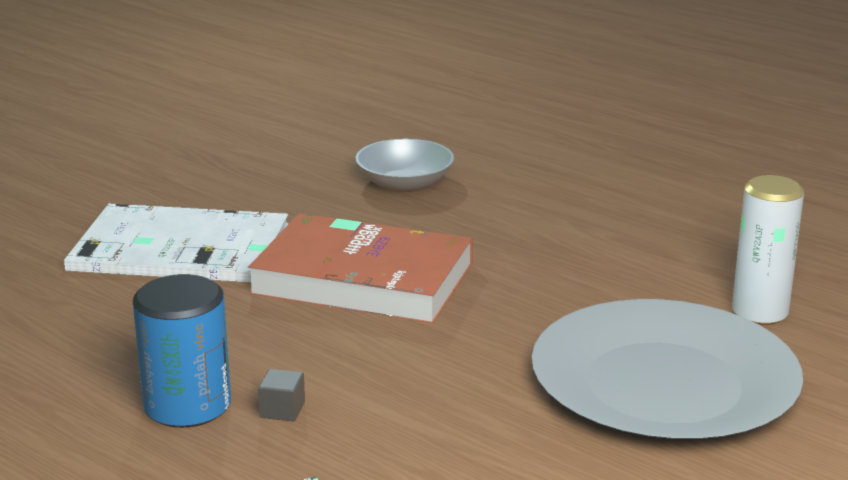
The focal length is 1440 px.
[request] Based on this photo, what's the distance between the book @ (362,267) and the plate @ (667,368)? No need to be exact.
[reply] The direct distance between the book @ (362,267) and the plate @ (667,368) works out to 1 foot.
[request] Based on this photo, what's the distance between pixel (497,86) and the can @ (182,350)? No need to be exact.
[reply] The direct distance between pixel (497,86) and the can @ (182,350) works out to 3 feet.
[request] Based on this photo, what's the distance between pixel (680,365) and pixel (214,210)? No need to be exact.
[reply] The direct distance between pixel (680,365) and pixel (214,210) works out to 2 feet.
